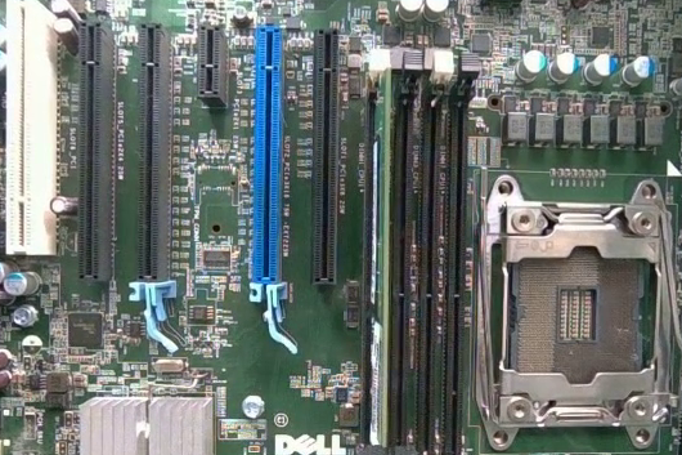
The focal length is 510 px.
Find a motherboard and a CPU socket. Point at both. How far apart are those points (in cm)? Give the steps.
Motherboard: pixel (303, 218), depth ≈ 18.9 cm
CPU socket: pixel (577, 279), depth ≈ 19.2 cm
Offset in the image plane ≈ 10.6 cm
Depth offset = 19.2 - 18.9 = 0.3 cm
Total distance = sqrt(offset in the image plane^2 + depth offset^2) = sqrt(10.6^2 + 0.3^2) = 10.6 cm
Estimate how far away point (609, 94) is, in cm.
19.4
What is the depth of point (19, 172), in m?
0.170
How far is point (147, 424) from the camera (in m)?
0.181
